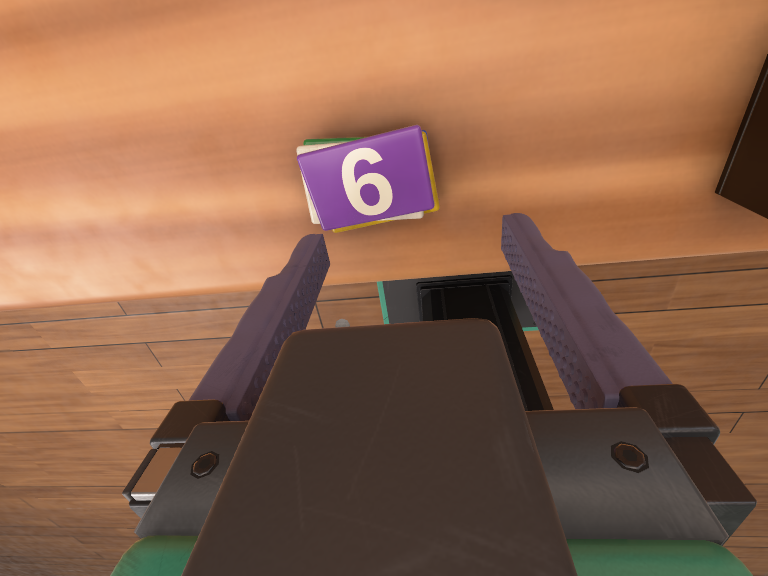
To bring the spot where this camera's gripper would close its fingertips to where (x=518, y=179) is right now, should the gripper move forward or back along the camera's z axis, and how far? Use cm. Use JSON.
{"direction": "forward", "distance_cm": 2.3}

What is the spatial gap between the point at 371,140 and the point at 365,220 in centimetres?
3.9

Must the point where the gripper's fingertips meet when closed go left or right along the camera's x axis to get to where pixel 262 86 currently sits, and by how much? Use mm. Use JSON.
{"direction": "left", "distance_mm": 72}

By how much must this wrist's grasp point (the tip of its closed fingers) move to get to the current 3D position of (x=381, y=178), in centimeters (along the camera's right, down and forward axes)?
(-1.4, -3.0, 0.4)

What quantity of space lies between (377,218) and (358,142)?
0.037m

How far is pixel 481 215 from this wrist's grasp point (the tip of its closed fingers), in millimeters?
59

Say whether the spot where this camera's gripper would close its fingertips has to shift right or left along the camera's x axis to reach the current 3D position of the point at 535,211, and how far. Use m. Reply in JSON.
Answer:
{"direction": "right", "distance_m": 0.072}

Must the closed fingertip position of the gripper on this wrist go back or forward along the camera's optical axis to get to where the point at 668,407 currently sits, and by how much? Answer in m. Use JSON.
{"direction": "back", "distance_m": 0.099}

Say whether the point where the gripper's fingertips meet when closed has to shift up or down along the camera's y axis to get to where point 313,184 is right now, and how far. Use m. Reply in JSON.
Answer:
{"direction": "up", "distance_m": 0.029}

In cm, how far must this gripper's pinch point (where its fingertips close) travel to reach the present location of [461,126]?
6.4

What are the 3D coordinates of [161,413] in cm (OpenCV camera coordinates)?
(-99.0, 55.9, 159.1)

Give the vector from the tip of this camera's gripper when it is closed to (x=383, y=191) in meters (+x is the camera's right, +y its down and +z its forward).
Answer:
(-0.013, -0.025, 0.008)

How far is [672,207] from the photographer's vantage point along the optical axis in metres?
0.193

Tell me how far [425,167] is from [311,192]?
0.057m

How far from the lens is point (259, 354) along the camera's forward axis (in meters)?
0.100

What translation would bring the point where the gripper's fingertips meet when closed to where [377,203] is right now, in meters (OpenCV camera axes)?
(-0.016, -0.020, 0.011)

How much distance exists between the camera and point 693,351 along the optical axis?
46.98 inches

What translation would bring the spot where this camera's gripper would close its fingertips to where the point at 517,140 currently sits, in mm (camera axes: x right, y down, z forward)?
(54, -52, 13)

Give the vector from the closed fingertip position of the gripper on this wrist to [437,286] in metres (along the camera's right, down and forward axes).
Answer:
(0.108, 0.019, 0.644)

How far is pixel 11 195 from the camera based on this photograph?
21.5 cm
